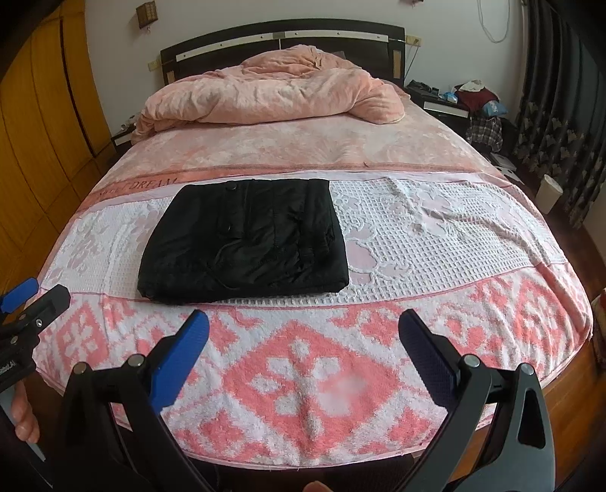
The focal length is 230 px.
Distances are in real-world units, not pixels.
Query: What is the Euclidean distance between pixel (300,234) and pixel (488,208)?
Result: Around 0.504 m
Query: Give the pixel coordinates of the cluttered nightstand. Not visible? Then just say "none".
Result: (455,102)
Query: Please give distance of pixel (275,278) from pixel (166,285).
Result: Around 0.155 m
